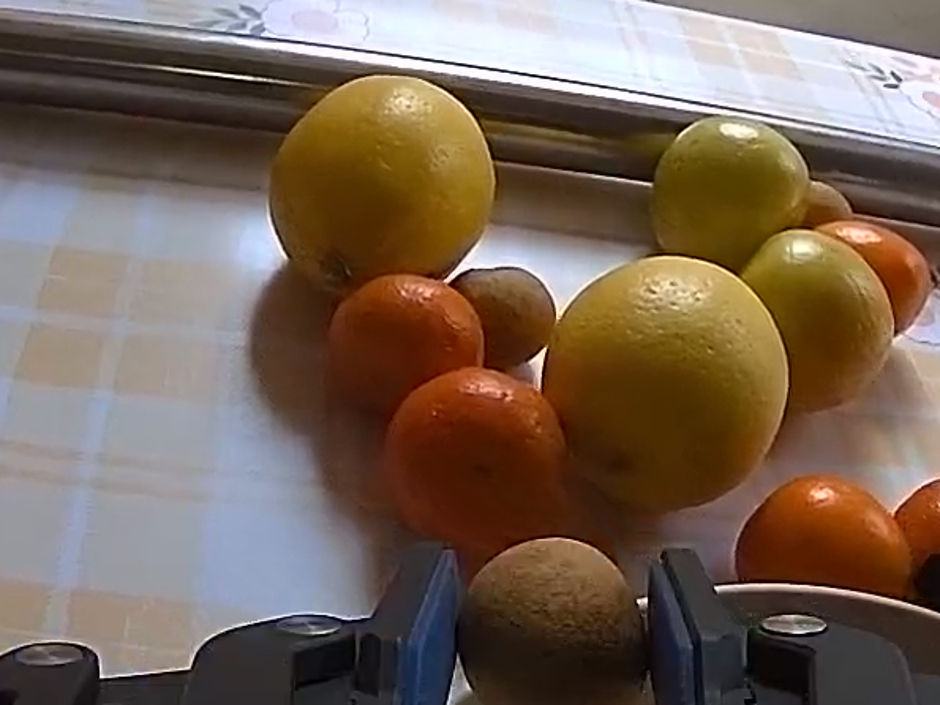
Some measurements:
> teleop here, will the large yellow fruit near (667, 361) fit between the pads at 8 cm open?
yes
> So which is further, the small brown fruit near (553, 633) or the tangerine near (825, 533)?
The more distant is the tangerine.
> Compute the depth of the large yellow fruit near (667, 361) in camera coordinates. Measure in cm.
About 25.0 cm.
